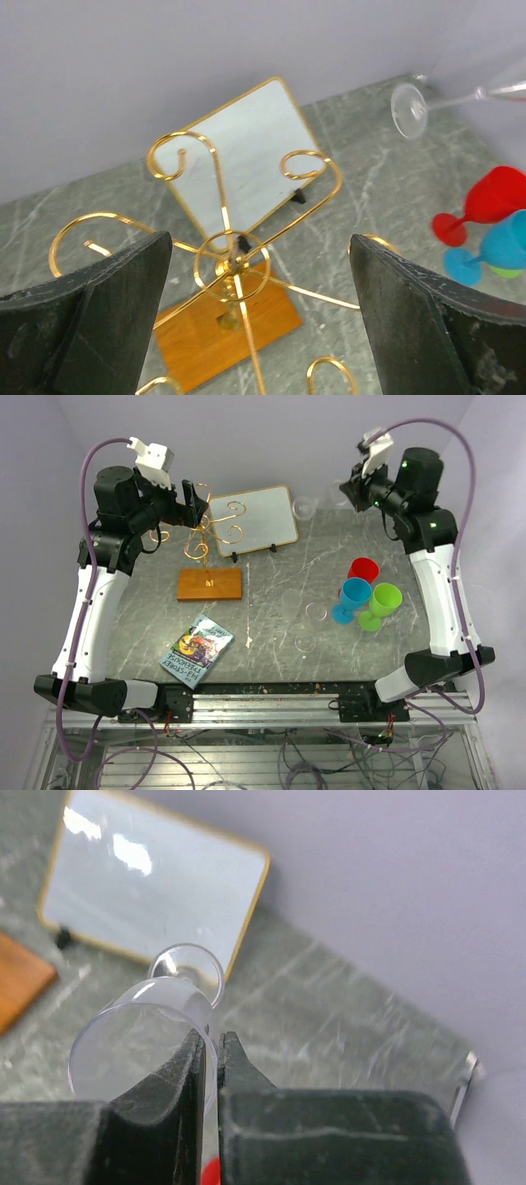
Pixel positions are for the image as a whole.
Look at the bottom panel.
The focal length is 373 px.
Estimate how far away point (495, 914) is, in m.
0.433
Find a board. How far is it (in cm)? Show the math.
Pixel: (152, 886)
Opposite edges: (53, 848), (249, 920)
Apparent span = sqrt((249 - 53)^2 + (920 - 848)^2) = 209 px
Physical span: about 29.8 cm
Distance from the camera = focal length * physical span / apparent span = 373 * 29.8 / 209 = 53.2 cm
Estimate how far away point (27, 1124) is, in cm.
3.2
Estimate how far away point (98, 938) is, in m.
0.555
